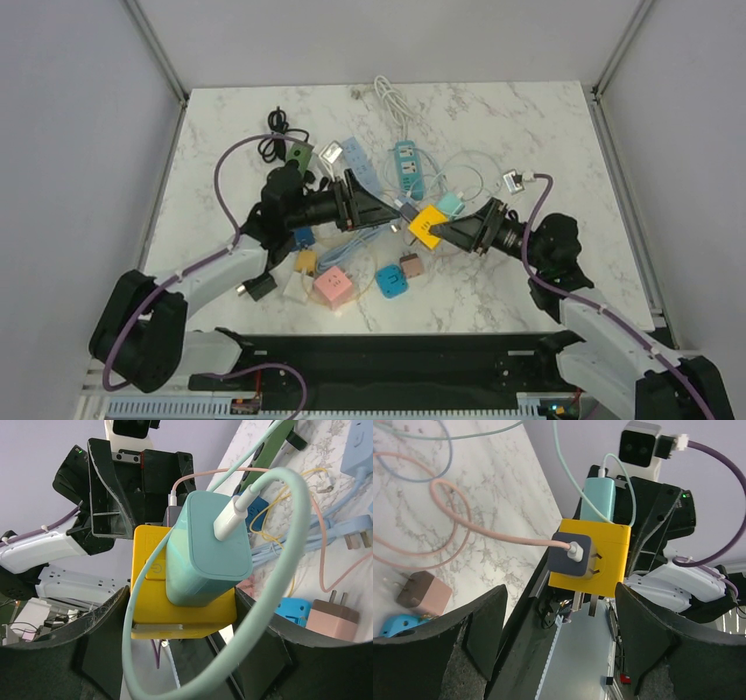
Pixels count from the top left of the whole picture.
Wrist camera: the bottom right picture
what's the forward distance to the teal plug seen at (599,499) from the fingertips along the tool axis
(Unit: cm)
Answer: 8.7
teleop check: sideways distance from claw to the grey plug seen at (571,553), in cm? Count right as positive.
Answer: +0.7
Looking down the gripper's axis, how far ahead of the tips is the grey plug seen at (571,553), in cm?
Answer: 1.3
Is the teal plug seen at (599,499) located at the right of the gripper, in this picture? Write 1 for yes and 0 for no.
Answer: 1
